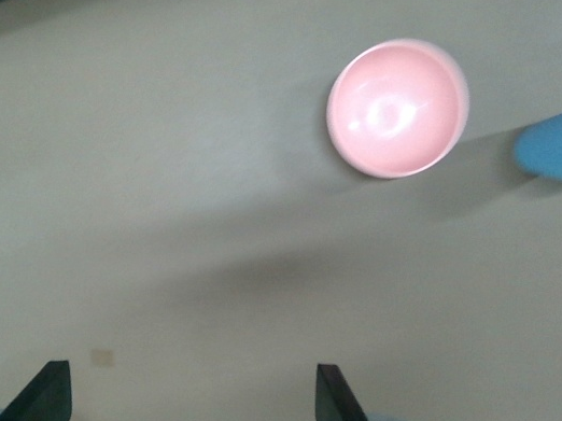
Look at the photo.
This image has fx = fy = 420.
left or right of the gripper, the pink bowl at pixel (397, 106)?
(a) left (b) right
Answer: b
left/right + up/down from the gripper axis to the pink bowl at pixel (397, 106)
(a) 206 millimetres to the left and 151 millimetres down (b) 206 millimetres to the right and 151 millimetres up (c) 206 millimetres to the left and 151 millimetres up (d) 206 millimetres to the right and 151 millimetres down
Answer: b
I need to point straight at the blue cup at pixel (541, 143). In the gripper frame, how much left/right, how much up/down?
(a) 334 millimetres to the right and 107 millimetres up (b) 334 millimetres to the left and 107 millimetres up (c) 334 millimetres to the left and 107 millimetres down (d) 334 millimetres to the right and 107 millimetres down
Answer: a
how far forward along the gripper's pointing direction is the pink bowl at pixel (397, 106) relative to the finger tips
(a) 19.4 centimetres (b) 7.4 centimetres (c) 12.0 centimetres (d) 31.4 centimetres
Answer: d
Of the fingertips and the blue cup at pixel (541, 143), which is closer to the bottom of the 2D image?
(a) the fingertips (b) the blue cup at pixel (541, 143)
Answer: a
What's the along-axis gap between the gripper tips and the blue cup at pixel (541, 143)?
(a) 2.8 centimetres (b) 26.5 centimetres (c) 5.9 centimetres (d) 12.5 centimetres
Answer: b
